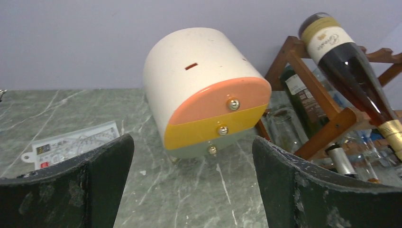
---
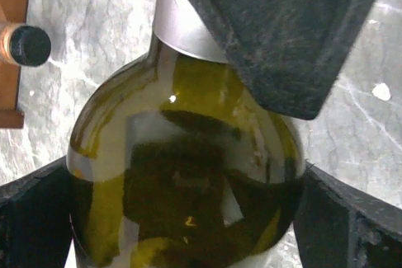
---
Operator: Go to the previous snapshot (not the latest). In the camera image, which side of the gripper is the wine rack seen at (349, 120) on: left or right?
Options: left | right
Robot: right
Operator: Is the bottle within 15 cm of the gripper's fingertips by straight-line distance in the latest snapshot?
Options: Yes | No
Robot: Yes
